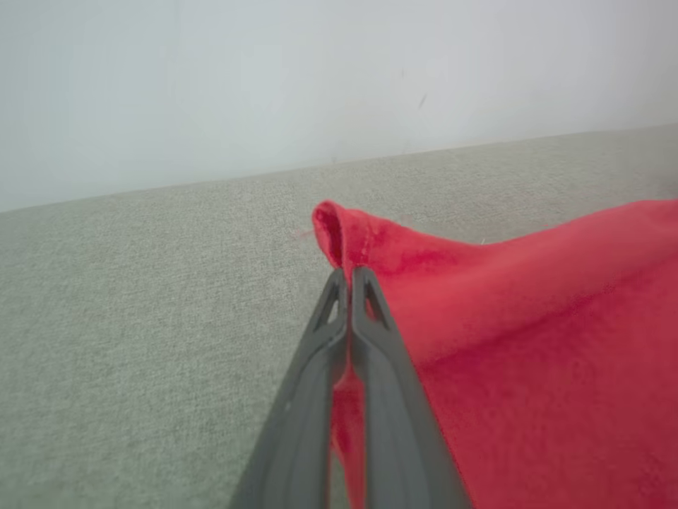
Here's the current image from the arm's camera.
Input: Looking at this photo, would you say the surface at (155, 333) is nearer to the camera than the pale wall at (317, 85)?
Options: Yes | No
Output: Yes
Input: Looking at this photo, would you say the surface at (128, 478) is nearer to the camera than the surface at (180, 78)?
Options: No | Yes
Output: Yes
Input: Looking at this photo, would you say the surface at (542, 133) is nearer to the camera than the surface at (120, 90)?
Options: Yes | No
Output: No
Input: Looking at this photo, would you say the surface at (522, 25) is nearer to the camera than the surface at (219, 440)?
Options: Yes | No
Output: No
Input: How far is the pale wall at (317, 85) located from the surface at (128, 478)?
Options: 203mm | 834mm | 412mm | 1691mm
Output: 412mm
